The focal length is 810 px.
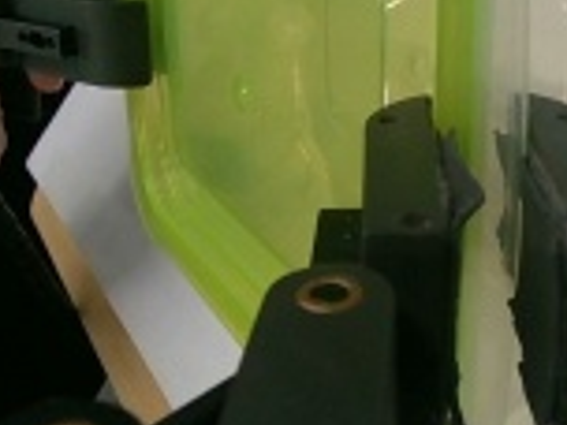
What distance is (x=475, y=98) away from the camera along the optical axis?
0.287 feet

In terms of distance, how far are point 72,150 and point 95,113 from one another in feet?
0.076

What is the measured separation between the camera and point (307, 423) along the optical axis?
0.178 ft

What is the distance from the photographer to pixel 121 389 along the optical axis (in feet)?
1.047

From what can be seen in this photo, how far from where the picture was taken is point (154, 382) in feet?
0.985

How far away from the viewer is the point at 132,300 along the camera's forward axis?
1.107 ft

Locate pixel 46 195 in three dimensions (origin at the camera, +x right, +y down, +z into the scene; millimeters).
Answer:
(-123, -10, 456)

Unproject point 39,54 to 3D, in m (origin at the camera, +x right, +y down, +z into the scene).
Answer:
(-0.070, -0.047, 0.246)

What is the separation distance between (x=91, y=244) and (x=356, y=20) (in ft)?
0.819

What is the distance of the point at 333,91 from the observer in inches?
7.01

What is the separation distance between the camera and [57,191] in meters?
0.445

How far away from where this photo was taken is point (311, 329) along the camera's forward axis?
6.4 centimetres

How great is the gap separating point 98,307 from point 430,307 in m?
0.302

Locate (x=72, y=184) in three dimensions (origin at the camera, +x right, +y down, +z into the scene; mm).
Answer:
(-105, -16, 435)

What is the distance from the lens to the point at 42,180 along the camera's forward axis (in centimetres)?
46.8
